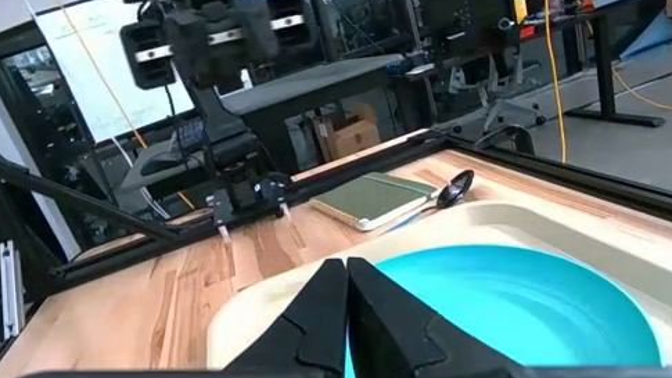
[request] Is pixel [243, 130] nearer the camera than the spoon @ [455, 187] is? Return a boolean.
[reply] false
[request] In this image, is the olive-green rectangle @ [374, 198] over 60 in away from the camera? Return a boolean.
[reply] false
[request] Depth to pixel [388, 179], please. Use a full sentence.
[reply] The camera sees pixel [388, 179] at a depth of 28 in.
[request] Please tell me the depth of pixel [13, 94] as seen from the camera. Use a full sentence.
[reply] Pixel [13, 94] appears at a camera distance of 124 in.
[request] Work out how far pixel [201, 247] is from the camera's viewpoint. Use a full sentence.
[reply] From where the picture was taken, pixel [201, 247] is about 28 in away.
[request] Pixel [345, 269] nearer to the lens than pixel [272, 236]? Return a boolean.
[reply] true
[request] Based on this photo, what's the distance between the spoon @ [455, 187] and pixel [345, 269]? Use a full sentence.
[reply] The 3D distance between the spoon @ [455, 187] and pixel [345, 269] comes to 20 in.
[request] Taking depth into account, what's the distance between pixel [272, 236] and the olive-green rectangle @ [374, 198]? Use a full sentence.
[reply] Pixel [272, 236] and the olive-green rectangle @ [374, 198] are 6 in apart.
